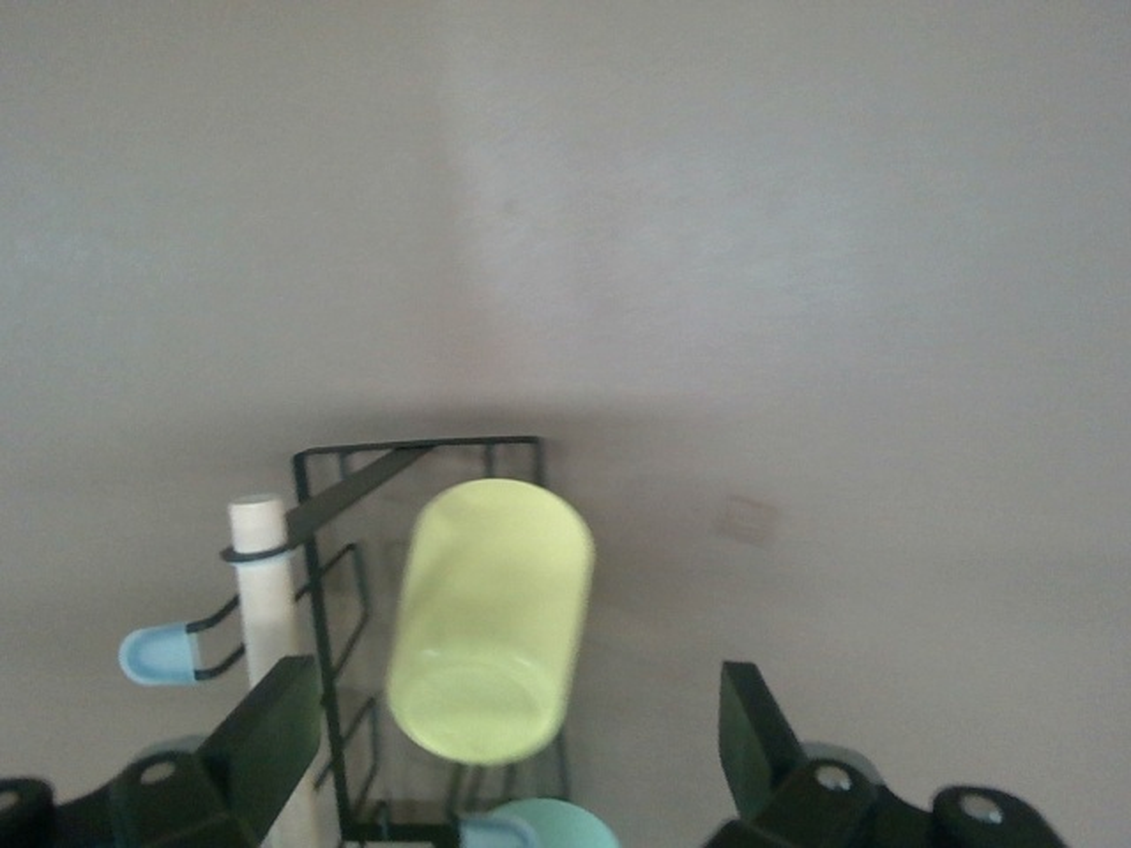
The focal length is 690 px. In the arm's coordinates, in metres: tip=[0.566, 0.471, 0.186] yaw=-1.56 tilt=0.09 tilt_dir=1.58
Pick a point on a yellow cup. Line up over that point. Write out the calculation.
Yellow cup: at (500, 555)
Going straight down, the gripper lands at: (561, 554)
Gap right in the picture ≈ -0.021 m
Gap up in the picture ≈ 0.002 m
Picture right, in the arm's axes = (cos(yaw), sin(yaw)) = (cos(-1.56), sin(-1.56)) = (0.011, -1.000)
Picture up, in the arm's axes = (-sin(yaw), cos(yaw)) = (1.000, 0.011)
Move = gap right × picture right + gap up × picture up = -0.021 × (0.011, -1.000) + 0.002 × (1.000, 0.011) = (0.002, 0.021) m
Goal = tip + move = (0.566, 0.471) + (0.002, 0.021) = (0.568, 0.492) m
Distance to move = √(0.002² + 0.021²) = 0.021 m
Lined up before the move (within 0.02 m)? 0.021 ≥ 0.02, so no
